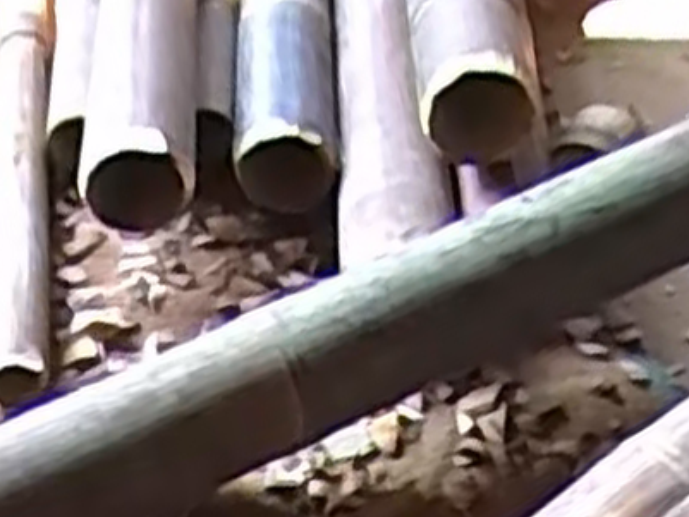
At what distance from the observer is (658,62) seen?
104.3cm

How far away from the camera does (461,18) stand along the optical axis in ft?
2.67

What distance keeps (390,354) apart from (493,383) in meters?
0.13

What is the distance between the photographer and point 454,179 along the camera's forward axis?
819mm

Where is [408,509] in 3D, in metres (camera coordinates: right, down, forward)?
(0.032, 0.127, 0.700)

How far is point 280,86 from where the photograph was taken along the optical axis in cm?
86.7

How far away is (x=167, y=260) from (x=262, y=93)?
0.12 m

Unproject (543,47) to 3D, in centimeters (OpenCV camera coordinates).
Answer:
(14.6, -15.5, 101.5)

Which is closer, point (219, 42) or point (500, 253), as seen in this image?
point (500, 253)

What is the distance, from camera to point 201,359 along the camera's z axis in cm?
64.9

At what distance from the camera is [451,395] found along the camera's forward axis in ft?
2.49

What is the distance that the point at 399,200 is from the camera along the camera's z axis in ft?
2.52

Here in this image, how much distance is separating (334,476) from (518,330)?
12.2 cm

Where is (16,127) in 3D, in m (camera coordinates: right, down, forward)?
(-0.206, -0.082, 0.852)

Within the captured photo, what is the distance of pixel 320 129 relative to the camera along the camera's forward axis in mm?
820

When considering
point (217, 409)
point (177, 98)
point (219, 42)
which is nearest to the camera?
point (217, 409)

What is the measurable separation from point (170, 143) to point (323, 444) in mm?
183

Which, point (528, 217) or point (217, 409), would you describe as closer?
point (217, 409)

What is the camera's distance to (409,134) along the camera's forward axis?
0.81 m

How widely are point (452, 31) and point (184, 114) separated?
0.17m

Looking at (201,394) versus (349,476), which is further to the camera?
(349,476)

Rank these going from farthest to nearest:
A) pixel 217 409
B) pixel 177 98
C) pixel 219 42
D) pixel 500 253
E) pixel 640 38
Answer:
pixel 640 38
pixel 219 42
pixel 177 98
pixel 500 253
pixel 217 409

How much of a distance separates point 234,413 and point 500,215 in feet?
0.57
